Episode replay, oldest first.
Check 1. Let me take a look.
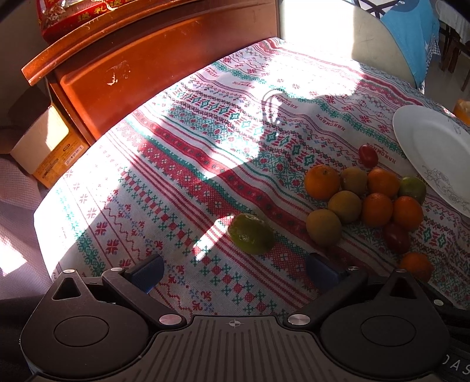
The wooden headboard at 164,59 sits 10.3 inches from the camera.
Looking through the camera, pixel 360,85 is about 10.9 inches away.
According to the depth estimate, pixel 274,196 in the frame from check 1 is 7.4 inches from the camera.
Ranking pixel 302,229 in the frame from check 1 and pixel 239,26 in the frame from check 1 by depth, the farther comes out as pixel 239,26 in the frame from check 1.
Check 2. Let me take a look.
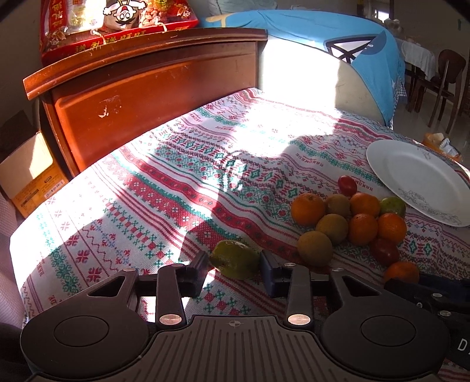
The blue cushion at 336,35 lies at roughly 12.2 inches from the camera.
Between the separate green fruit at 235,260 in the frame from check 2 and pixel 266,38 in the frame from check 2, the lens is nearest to the separate green fruit at 235,260 in the frame from check 2.
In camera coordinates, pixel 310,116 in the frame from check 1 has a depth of 9.3 inches.
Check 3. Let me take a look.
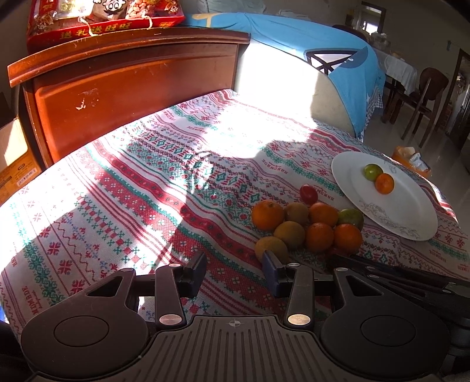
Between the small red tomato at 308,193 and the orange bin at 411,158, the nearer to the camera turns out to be the small red tomato.
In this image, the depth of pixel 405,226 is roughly 8.9 inches.
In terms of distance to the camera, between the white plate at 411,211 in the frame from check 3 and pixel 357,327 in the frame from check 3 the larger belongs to the white plate at 411,211 in the frame from check 3.
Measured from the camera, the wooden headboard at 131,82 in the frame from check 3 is 10.8 inches away.
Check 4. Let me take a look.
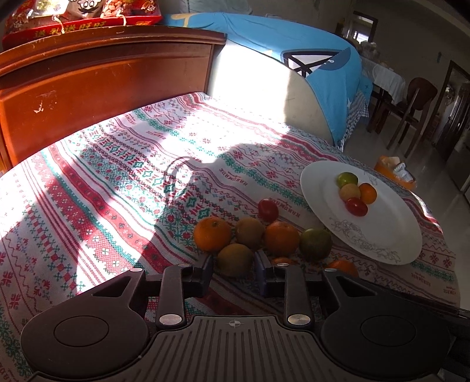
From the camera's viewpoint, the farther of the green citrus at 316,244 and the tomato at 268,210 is the tomato.
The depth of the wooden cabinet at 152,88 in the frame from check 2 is 11.3 inches.
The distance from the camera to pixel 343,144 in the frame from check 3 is 15.1 inches.
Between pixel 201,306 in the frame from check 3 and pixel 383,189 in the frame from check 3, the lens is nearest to pixel 201,306 in the frame from check 3.
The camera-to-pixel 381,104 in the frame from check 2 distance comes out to 13.4 inches.
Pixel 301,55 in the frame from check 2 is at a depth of 15.3 inches.
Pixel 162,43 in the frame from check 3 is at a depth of 10.2 inches.
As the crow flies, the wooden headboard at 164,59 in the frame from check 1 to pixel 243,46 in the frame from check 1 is 6.9 inches.
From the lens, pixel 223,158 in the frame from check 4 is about 11.1 inches away.
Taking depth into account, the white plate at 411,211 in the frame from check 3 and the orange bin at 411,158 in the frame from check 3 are 23.2 inches apart.
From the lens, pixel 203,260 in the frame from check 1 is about 6.5 inches away.
